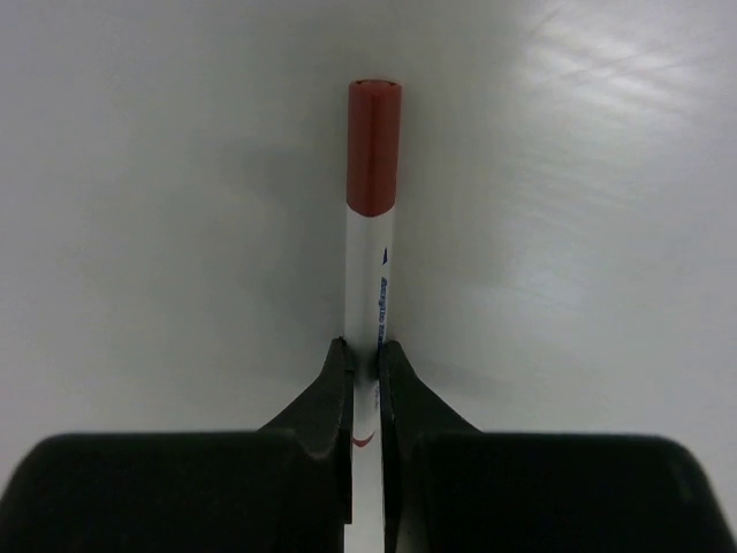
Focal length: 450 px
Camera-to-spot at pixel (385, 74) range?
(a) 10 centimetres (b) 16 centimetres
(a)

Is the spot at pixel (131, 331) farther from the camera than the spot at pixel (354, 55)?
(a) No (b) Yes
(b)

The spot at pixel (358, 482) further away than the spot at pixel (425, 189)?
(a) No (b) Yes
(b)

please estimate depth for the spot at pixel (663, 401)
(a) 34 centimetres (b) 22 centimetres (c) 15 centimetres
(c)

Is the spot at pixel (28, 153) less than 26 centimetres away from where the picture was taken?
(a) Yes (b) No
(a)

